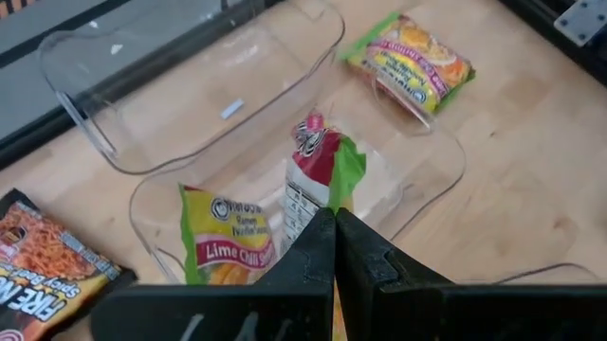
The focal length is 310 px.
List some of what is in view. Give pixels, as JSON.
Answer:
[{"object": "green packet", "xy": [318, 180]}, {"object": "clear bin", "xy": [428, 185]}]

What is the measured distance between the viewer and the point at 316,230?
8.5 cm

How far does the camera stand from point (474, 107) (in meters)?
0.41

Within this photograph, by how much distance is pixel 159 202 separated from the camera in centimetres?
34.0

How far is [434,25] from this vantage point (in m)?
0.45

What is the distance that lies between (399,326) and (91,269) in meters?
0.33

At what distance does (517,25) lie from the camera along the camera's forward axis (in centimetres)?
45.6

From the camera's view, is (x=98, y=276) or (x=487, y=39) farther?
(x=487, y=39)

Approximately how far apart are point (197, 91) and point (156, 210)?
0.511 ft

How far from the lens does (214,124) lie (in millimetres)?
374

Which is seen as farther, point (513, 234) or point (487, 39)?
point (487, 39)

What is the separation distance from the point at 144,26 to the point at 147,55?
0.04 m

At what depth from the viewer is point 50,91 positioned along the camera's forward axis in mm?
355

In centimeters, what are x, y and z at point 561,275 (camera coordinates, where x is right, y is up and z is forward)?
(29.1, -11.6, 34.7)

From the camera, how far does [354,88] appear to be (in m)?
0.40

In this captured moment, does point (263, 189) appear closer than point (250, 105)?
Yes

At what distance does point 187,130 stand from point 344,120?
19.3 centimetres

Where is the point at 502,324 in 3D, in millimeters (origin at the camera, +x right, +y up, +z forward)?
(23, -18, 36)
